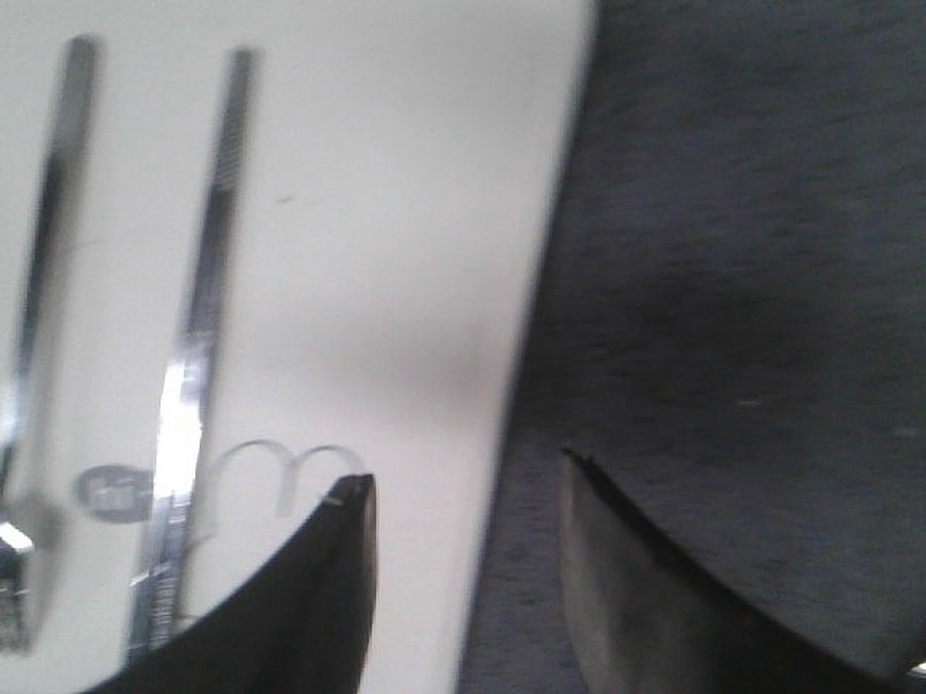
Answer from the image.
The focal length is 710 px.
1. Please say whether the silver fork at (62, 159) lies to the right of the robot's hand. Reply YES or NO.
NO
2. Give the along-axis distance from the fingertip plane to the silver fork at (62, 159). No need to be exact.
5in
